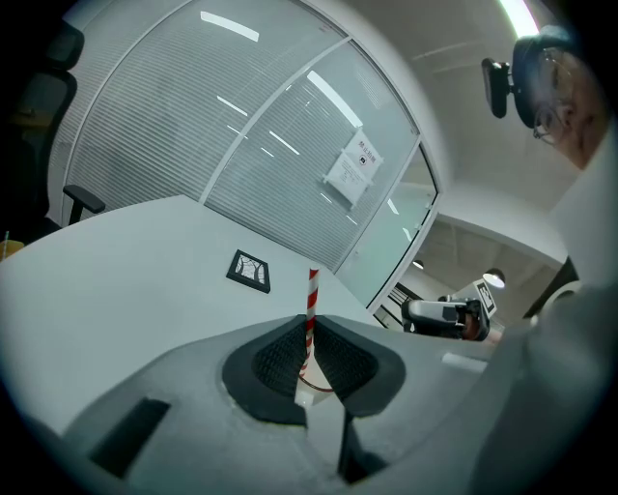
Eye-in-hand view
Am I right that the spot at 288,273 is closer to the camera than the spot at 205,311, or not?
No
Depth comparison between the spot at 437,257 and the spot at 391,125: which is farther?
The spot at 437,257
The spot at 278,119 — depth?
65.6 cm
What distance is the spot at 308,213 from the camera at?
95.0 cm
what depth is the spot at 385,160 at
102.4 cm
